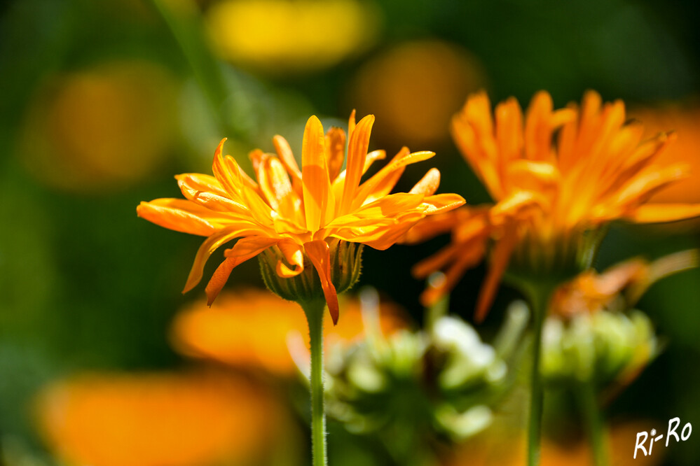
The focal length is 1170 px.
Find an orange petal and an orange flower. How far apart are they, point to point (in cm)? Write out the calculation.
Orange petal: at (314, 175), depth ≈ 19.2 cm
Orange flower: at (299, 204), depth ≈ 20.3 cm
Offset in the image plane ≈ 0.5 cm
Depth offset = 20.3 - 19.2 = 1.1 cm
Total distance = √(offset in the image plane² + depth offset²) = √(0.5² + 1.1²) = 1.2 cm
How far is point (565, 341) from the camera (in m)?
0.26
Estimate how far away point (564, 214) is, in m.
0.22
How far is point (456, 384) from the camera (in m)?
0.25
